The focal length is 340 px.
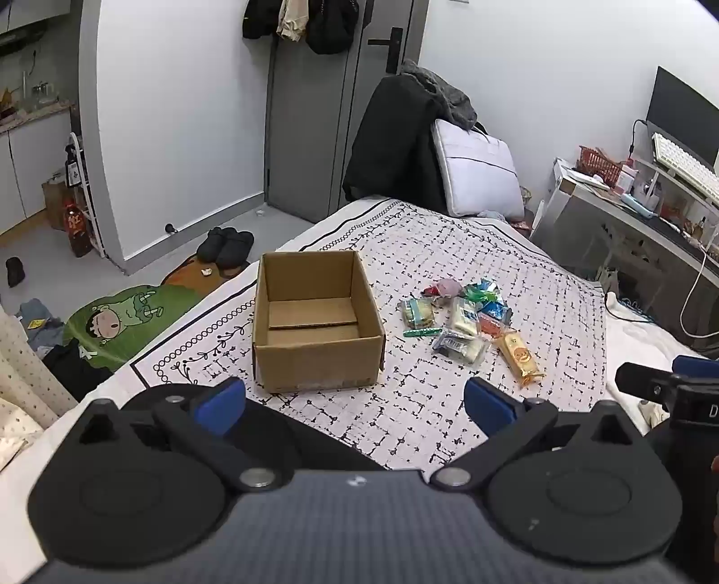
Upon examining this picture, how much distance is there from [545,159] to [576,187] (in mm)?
434

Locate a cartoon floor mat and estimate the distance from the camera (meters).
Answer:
(130, 323), 0.987 meters

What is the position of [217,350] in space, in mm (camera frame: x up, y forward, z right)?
(-72, 449, -199)

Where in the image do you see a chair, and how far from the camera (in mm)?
[392,144], 780 mm

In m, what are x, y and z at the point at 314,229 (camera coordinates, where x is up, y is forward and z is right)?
(0.151, 0.709, -0.091)

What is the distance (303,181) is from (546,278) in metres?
1.283

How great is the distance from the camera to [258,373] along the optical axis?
378 mm

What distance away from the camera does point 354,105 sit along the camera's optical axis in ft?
4.119

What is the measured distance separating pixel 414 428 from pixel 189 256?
1.280 meters

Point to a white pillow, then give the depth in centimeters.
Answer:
(479, 172), 83.7 centimeters

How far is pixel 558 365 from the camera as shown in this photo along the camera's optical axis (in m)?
0.476

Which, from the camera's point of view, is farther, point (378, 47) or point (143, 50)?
point (378, 47)

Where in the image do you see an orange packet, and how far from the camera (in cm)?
[518,356], 45.5 cm

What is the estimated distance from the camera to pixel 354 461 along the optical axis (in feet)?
0.777

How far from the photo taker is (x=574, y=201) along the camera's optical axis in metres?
0.971

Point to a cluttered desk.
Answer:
(651,211)

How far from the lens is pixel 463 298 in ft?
1.857

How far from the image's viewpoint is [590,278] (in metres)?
0.885

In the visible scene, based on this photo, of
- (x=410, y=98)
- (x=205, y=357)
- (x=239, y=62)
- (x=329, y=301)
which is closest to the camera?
(x=205, y=357)

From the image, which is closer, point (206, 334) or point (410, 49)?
point (206, 334)

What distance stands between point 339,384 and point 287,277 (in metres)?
0.198

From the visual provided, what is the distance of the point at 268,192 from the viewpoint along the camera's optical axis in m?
1.752
